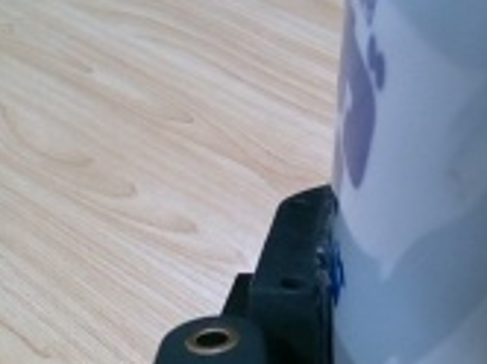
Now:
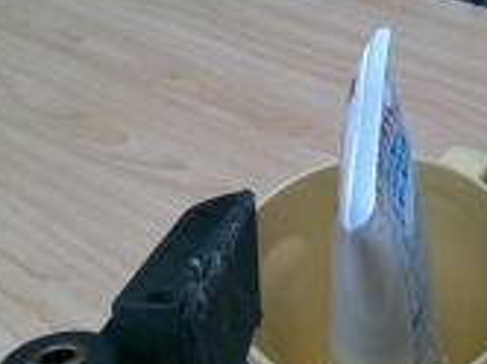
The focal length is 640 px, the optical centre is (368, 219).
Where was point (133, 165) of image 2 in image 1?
[142, 225]
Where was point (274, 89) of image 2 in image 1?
[291, 141]
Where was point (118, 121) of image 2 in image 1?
[127, 171]
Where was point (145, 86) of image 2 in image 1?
[156, 130]
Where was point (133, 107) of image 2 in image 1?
[143, 154]
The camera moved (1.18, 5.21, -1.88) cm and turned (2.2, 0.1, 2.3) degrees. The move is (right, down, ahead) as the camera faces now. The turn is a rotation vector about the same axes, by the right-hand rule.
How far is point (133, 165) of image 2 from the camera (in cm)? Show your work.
Same point in image 1: (142, 225)
Lens distortion: small
Without the rotation = (142, 225) rotated by (-2.2, -0.1, -2.3) degrees = (141, 259)
Disparity in y = 259 − 165 = 94 px
Pixels from centre = 259 − 219 = 40 px
Depth = (focal length × move down − pixels from centre × move ahead) ÷ disparity = (640 × 5.21 − 40 × (-1.88)) ÷ 94 = (3334.4 − (-75.2)) ÷ 94 = 3409.6 ÷ 94 = 36.3 cm
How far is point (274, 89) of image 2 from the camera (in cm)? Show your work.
Same point in image 1: (291, 141)
Lens distortion: small
Without the rotation = (291, 141) rotated by (-2.2, -0.1, -2.3) degrees = (288, 169)
Disparity in y = 169 − 89 = 80 px
Pixels from centre = 169 − 219 = -50 px
Depth = (focal length × move down − pixels from centre × move ahead) ÷ disparity = (640 × 5.21 − (-50) × (-1.88)) ÷ 80 = (3334.4 − 94) ÷ 80 = 3240.4 ÷ 80 = 40.5 cm
